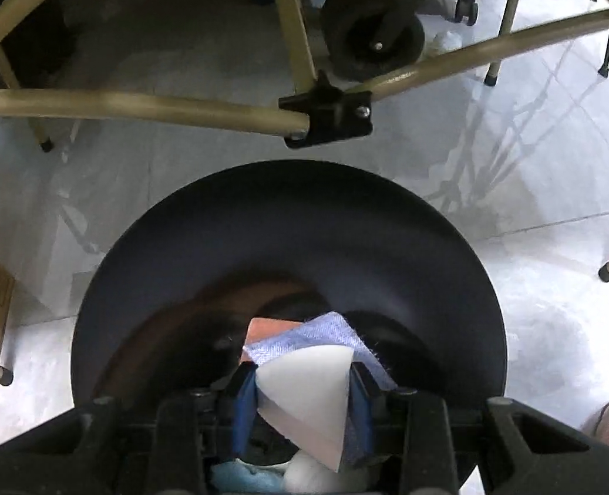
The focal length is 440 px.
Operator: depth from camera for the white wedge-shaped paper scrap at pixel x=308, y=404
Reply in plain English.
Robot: The depth is 13.4 cm.
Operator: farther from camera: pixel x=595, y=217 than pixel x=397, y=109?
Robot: no
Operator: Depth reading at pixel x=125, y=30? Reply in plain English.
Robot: It's about 89.3 cm away.
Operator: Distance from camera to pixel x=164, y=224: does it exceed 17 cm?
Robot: yes
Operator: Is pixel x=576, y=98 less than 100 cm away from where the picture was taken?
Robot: yes
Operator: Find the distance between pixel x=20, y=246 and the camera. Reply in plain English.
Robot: 57.2 cm, roughly.
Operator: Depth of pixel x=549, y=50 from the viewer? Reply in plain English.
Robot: 83.4 cm from the camera.
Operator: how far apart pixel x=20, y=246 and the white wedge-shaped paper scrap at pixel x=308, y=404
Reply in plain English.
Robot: Estimated: 62.0 cm.
